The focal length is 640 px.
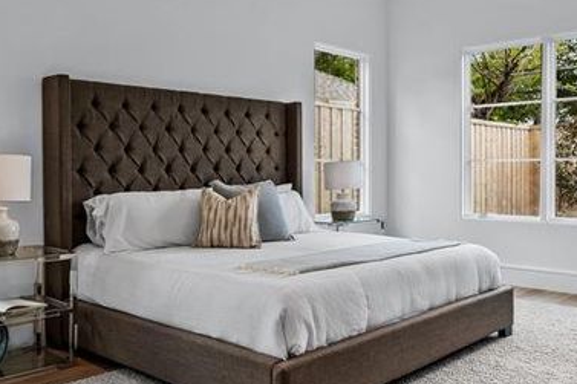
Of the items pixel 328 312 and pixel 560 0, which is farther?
pixel 560 0

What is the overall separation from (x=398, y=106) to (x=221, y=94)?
7.03 feet

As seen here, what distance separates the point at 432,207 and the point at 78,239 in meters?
3.36

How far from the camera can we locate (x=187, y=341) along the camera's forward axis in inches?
119

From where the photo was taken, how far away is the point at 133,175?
437cm

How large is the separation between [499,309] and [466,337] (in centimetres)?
41

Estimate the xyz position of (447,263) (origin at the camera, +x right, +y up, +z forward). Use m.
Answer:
(0.89, -0.40, 3.51)

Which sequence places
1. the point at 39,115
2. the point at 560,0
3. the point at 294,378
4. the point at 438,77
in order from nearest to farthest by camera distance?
the point at 294,378, the point at 39,115, the point at 560,0, the point at 438,77

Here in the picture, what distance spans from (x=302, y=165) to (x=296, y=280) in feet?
8.99

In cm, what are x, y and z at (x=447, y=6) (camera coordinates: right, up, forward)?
(153, 177, 594)

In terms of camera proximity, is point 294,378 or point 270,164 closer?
point 294,378

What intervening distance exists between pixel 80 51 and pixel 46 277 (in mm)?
1411

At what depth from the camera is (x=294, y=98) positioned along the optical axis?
220 inches

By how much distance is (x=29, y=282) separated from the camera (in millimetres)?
4060

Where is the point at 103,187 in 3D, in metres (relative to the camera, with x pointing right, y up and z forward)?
(-1.13, 0.04, 4.21)

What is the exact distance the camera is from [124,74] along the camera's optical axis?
14.6 ft

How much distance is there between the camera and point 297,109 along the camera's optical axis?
5330 mm

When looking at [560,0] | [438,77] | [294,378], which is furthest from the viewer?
[438,77]

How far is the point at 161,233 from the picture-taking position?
3998 mm

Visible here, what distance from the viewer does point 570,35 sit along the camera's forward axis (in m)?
5.12

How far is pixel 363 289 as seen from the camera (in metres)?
2.99

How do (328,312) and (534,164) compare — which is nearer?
(328,312)

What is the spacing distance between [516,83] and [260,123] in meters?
2.34
